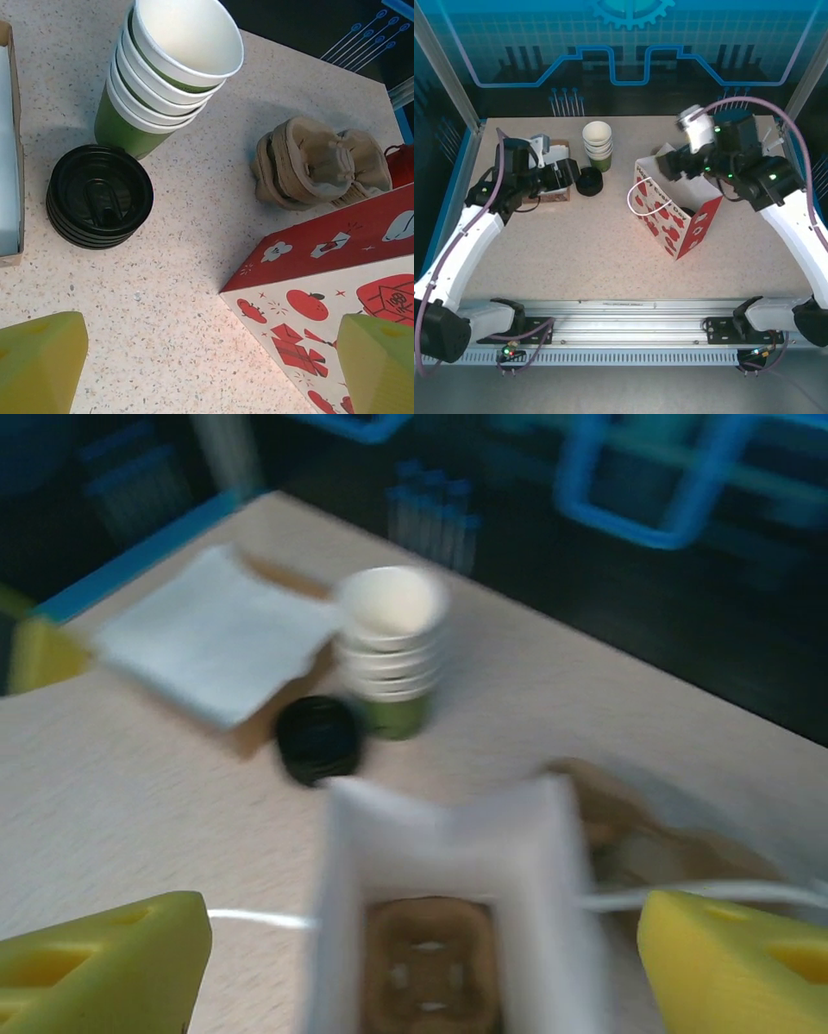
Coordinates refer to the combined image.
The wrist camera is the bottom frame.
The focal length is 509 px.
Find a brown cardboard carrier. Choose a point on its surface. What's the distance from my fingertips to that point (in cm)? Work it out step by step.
Where the fingertips would meet: pixel (422, 916), depth ≈ 9.3 cm
Brown cardboard carrier: pixel (425, 964), depth ≈ 42.0 cm
Ahead = object depth − fingertip depth = 42.0 − 9.3 = 32.7 cm
Right of the fingertips ≈ 0.6 cm
Down from the fingertips ≈ 16.2 cm
Straight-line distance = √(ahead² + right² + down²) = √(32.7² + 0.6² + 16.2²) = 36.5 cm
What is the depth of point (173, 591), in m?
0.607
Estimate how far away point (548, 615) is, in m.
0.652
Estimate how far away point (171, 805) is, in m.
0.510
